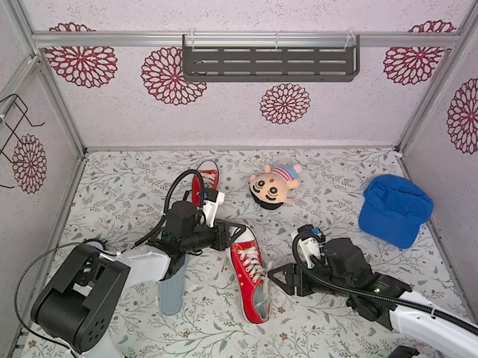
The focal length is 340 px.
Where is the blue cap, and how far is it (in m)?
(393, 211), 1.023 m
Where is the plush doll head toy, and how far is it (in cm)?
(270, 189), 101.6 cm
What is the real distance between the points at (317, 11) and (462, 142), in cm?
56.5
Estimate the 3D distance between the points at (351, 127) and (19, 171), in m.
1.069
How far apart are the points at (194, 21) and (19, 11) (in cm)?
44.5
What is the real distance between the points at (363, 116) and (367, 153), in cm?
13.6
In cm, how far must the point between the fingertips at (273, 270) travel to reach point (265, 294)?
6.3
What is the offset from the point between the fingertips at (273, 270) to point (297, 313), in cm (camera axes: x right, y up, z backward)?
7.0, -12.8, -6.8
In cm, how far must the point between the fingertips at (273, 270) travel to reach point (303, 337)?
19.1
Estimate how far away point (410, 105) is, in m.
1.149
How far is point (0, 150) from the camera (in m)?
0.781
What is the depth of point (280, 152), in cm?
123.6
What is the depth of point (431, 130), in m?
1.138
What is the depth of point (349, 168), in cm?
118.6
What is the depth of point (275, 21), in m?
0.927
